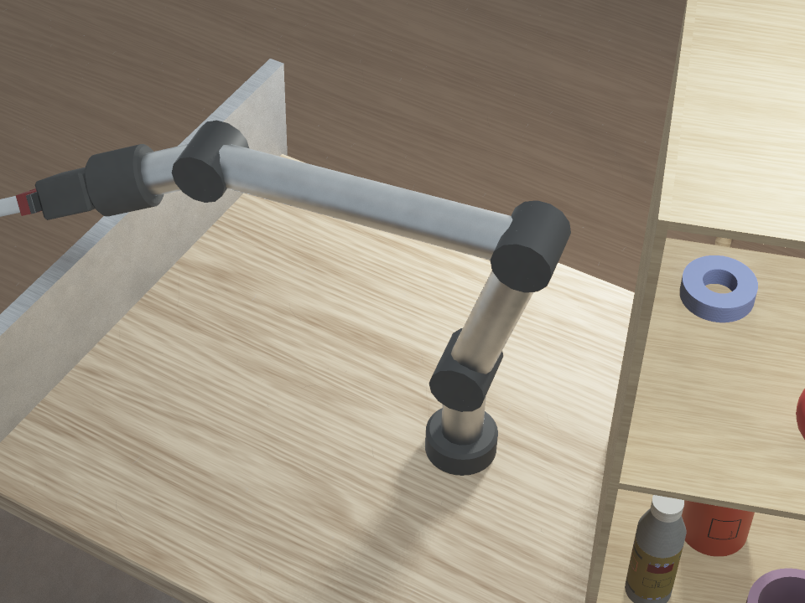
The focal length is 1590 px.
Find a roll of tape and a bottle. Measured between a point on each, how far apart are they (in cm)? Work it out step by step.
Roll of tape: pixel (713, 301), depth ~ 144.2 cm
Bottle: pixel (656, 552), depth ~ 151.3 cm
Gap across the image ~ 24.3 cm
Depth gap = 151.3 - 144.2 = 7.1 cm
Straight-line distance = sqrt(gap across the image**2 + depth gap**2) = sqrt(24.3**2 + 7.1**2) = 25.3 cm
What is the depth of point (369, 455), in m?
1.719
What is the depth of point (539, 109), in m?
3.162
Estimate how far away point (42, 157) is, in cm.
302.6
